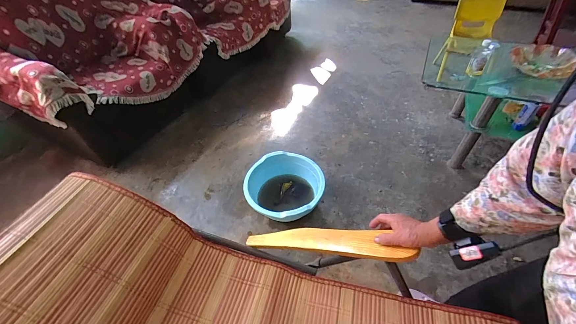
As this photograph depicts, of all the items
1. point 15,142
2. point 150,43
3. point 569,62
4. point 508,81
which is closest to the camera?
point 569,62

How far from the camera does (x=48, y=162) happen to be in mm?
1870

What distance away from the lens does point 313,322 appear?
62.6 cm

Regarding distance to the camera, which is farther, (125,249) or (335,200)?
(335,200)

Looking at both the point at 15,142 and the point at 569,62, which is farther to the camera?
the point at 15,142

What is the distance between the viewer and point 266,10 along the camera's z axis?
2314 millimetres

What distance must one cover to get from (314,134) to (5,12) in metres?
1.830

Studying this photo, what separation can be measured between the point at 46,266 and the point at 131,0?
195.8 centimetres

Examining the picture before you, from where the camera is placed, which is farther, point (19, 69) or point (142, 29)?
point (142, 29)

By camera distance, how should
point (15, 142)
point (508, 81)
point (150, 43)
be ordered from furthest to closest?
point (15, 142)
point (150, 43)
point (508, 81)

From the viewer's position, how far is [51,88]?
46.29 inches

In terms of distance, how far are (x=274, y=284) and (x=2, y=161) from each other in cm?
224.4

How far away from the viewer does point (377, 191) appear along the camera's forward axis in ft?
4.440

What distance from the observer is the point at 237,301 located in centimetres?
64.3

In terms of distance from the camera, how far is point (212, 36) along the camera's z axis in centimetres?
199.8

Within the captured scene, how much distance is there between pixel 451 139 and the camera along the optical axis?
1.574 meters

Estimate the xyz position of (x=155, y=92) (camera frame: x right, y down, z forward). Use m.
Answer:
(-0.849, -0.444, 1.647)

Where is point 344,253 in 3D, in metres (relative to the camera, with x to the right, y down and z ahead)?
(0.129, 0.207, 0.584)

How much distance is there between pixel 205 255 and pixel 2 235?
43.0 centimetres

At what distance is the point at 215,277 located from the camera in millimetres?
671

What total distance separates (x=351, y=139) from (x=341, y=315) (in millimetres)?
1201

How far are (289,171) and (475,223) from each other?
101.6cm

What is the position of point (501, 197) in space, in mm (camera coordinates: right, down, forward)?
(309, 52, 373)
